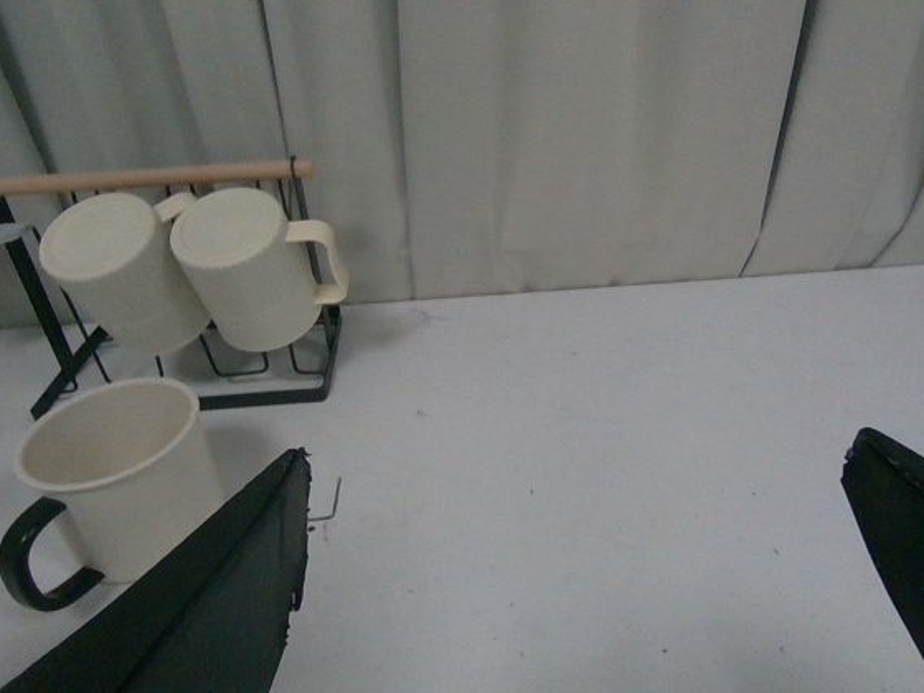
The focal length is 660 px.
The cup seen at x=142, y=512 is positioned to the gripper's left.
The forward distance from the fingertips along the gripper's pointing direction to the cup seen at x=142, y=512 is 0.17 metres.
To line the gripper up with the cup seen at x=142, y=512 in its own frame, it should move 0.20 metres to the left and 0.20 metres down.
